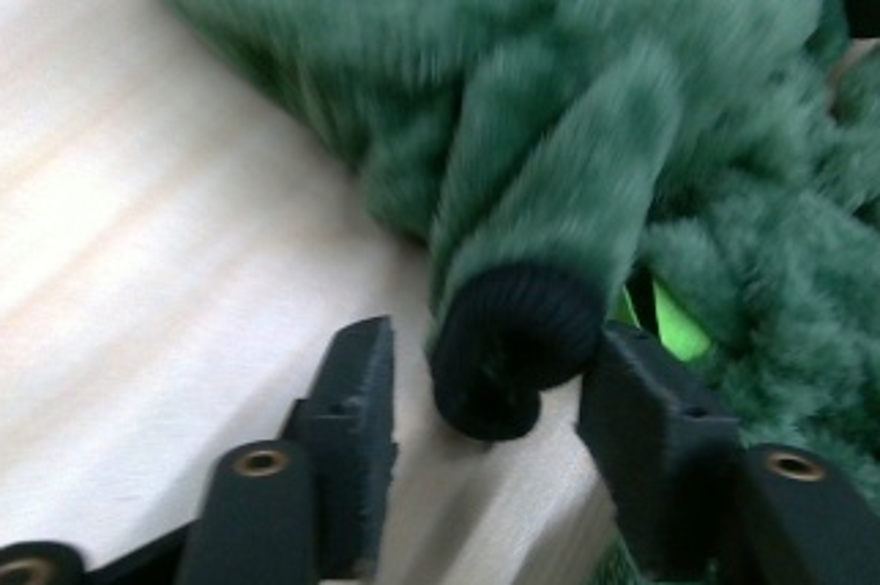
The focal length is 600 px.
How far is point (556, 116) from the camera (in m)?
0.123
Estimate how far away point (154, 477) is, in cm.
12.6
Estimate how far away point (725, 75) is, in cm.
12.5
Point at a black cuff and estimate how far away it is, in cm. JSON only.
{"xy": [501, 362], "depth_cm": 9.8}
